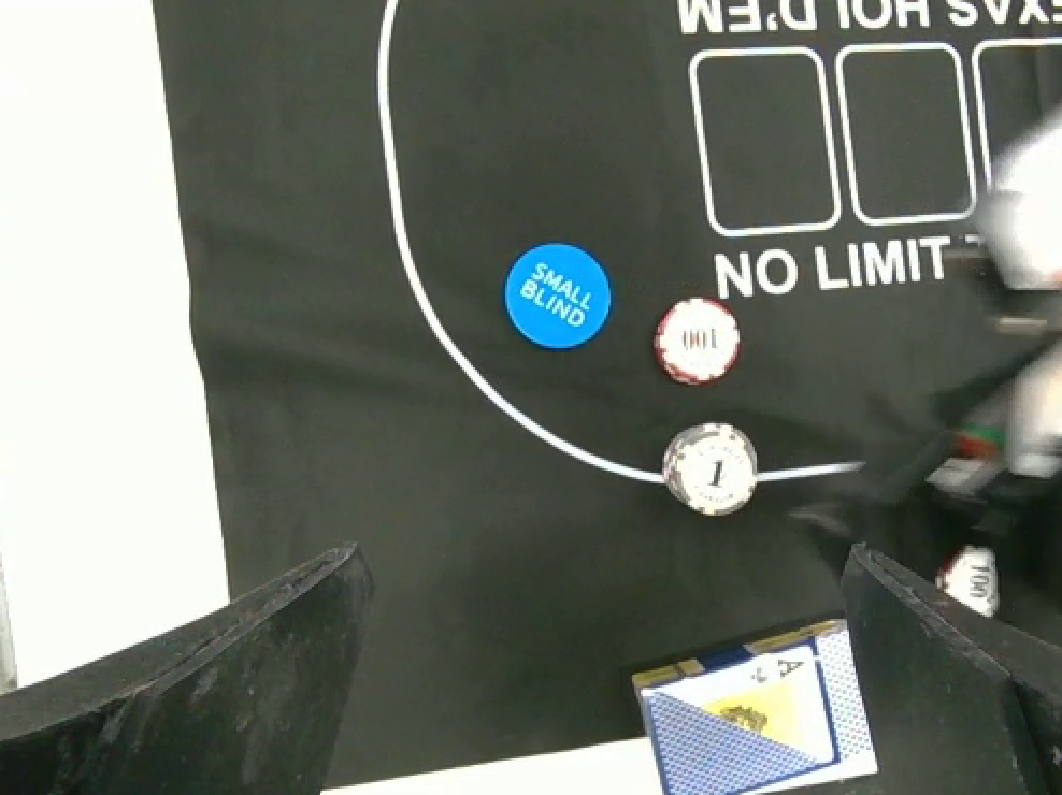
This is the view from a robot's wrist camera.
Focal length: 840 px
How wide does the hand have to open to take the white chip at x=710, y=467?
About 4.5 centimetres.
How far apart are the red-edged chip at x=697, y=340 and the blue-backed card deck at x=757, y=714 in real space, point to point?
About 18.4 centimetres.
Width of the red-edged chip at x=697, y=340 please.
About 4.4 centimetres.
